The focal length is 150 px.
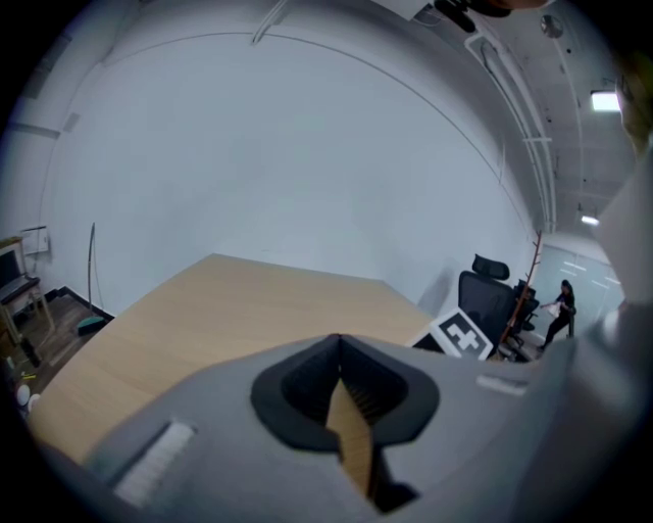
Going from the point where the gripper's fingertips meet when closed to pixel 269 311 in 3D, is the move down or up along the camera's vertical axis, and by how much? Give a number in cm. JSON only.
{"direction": "down", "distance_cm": 7.3}

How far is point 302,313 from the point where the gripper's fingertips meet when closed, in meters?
0.309

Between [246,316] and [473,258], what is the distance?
1869 millimetres

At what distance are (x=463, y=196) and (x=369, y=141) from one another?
0.933 meters

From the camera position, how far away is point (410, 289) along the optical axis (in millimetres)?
1016

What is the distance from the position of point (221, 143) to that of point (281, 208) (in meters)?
0.402

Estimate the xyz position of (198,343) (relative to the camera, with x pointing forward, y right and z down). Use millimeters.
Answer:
(197, -227, 143)

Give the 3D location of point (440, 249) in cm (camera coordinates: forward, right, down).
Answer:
(101.5, 82.3, -8.2)

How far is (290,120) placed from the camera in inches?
21.03

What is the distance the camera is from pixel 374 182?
733mm

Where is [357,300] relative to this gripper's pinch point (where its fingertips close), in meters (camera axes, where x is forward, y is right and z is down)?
(0.446, 0.092, 0.096)

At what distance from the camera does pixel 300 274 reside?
0.665m

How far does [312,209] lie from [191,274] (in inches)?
21.24

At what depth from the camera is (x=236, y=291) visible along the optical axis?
0.391 meters

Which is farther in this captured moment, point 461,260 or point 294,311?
point 461,260

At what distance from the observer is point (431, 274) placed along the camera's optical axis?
3.435ft

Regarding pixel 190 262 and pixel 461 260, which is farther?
pixel 461 260

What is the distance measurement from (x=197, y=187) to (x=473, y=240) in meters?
2.047

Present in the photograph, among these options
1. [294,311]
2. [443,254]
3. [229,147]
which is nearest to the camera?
[294,311]

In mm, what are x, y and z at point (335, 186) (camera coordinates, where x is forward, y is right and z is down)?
(684, 21, -350)

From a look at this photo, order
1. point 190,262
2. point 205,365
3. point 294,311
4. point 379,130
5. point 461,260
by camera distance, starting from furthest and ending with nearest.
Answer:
point 461,260 > point 379,130 > point 190,262 > point 294,311 > point 205,365

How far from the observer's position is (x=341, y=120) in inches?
23.32

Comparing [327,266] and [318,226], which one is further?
[327,266]

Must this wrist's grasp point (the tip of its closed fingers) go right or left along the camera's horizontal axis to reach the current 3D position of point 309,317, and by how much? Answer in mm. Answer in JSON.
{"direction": "left", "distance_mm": 63}

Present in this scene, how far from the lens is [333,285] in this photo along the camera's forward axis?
0.641 metres

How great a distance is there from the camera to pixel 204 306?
28.6cm

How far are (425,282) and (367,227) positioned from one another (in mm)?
675
